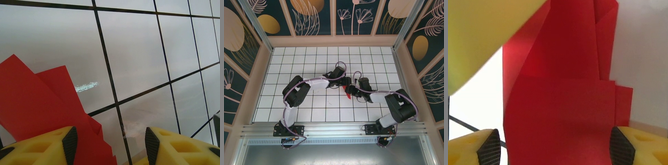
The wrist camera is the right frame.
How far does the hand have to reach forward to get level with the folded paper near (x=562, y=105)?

2.2 centimeters

